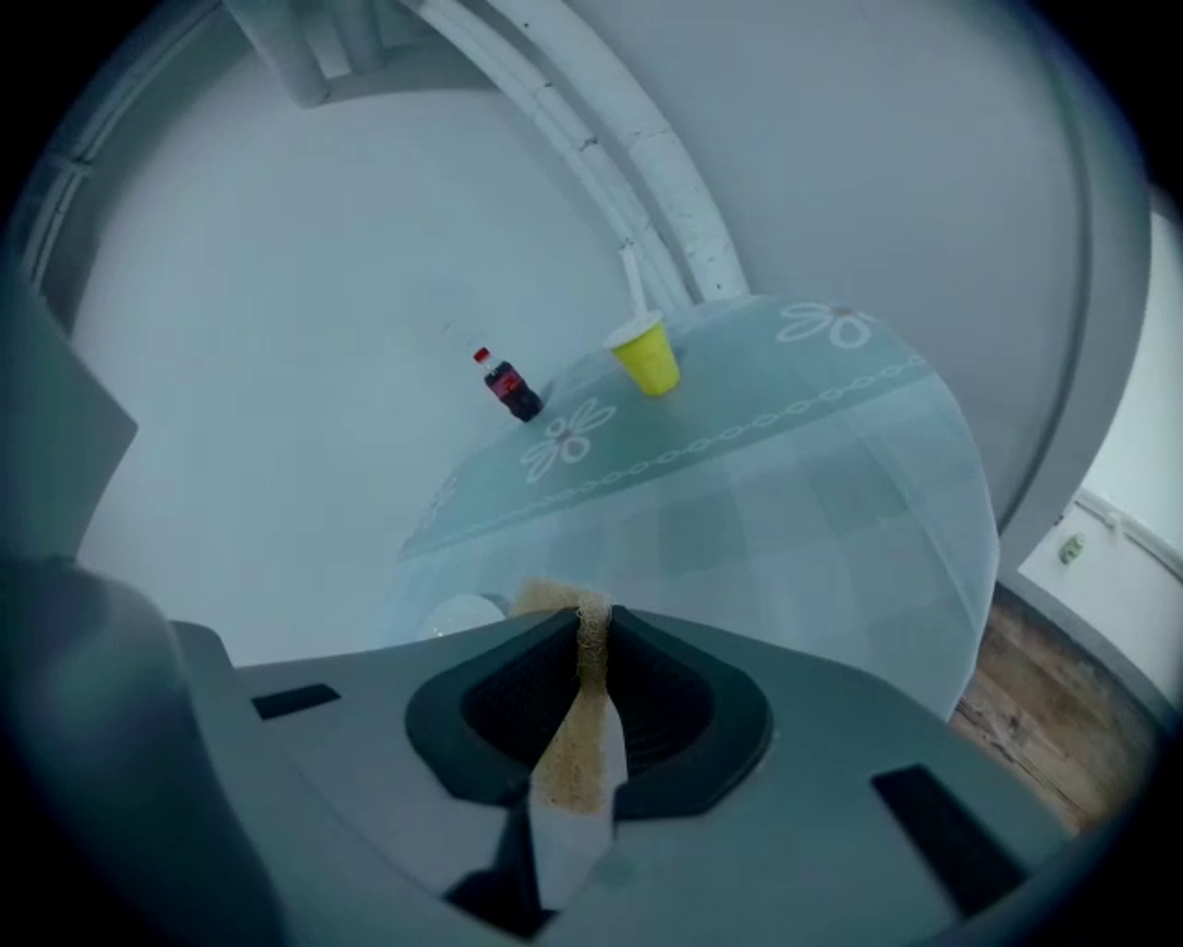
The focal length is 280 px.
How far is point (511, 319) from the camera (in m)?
0.74
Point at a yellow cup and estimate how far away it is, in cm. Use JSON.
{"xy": [638, 343], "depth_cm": 26.4}
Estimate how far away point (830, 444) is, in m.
0.15
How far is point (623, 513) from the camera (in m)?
0.22
